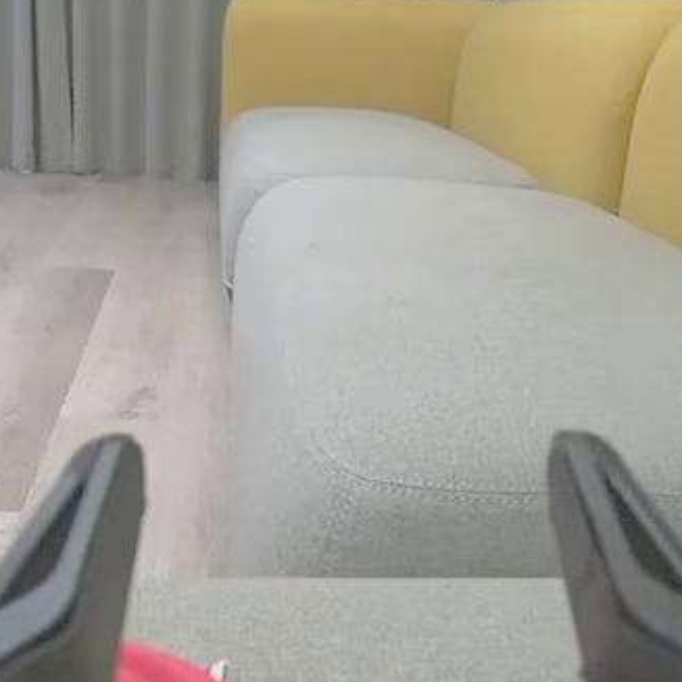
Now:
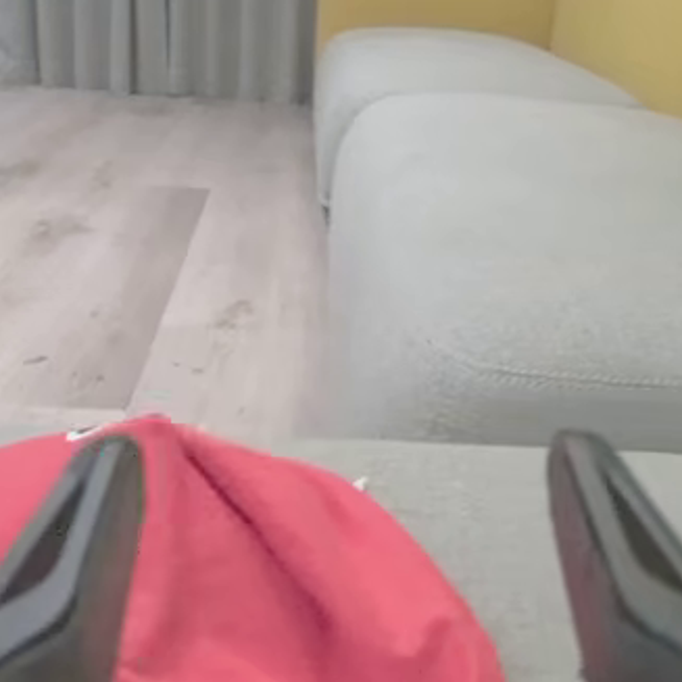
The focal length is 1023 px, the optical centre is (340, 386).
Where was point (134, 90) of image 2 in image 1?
[37, 169]
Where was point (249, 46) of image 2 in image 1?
[154, 124]
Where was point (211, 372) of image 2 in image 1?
hidden
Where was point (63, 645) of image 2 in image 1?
on the gripper
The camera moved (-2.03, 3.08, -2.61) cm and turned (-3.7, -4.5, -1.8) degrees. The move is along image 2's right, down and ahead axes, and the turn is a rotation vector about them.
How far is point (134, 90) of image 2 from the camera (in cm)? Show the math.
Same point in image 1: (37, 169)
Lens distortion: small
With the camera's turn undone = (37, 169) rotated by (3.7, 4.5, 1.8) degrees = (126, 96)
Shift in x = 126 - 134 = -8 px, too small to triangulate
Depth by eye ≈ 357.1 cm
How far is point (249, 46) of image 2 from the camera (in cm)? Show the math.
Same point in image 1: (154, 124)
Lens distortion: small
With the camera's turn undone = (154, 124) rotated by (3.7, 4.5, 1.8) degrees = (243, 51)
Shift in x = 243 - 249 = -6 px, too small to triangulate
Depth by eye ≈ 353.5 cm
